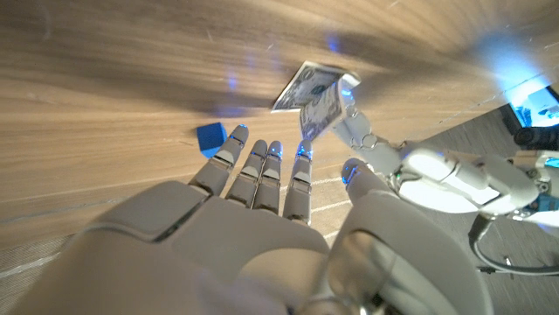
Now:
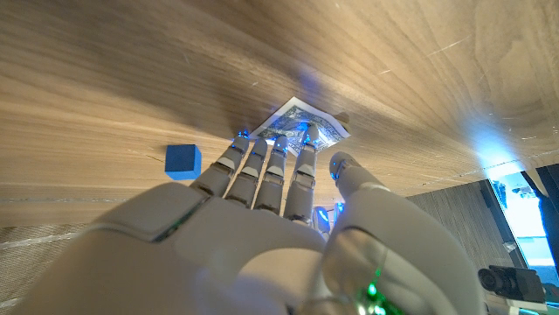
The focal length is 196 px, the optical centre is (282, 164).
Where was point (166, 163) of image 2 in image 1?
[199, 143]
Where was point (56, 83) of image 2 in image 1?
[104, 85]
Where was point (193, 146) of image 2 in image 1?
[219, 124]
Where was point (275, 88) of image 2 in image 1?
[289, 47]
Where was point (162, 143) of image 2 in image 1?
[191, 127]
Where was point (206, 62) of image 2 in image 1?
[226, 34]
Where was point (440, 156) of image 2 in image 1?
[456, 86]
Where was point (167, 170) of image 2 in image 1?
[202, 149]
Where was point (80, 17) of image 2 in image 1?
[121, 16]
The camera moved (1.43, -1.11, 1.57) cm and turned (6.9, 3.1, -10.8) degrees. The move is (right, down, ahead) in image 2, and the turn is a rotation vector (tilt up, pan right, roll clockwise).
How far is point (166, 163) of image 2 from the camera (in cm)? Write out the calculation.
In image 1: (199, 143)
Lens distortion: small
Corrected for the turn = (199, 143) rotated by (-6.9, -3.1, 10.8) degrees = (191, 150)
Parallax in x = 191 − 166 = 25 px
Pixels from centre = 191 − 282 = -91 px
Depth = (focal length × move right − pixels from centre × move ahead) / parallax = (196 × 1.43 − (-91) × 1.57) / 25 = (280.28 − (-142.87)) / 25 = 423.15 / 25 = 16.9 cm
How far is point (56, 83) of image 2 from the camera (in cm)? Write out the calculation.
In image 1: (104, 85)
Lens distortion: small, but non-square pixels can throw off triangulation
Depth ≈ 10.8 cm
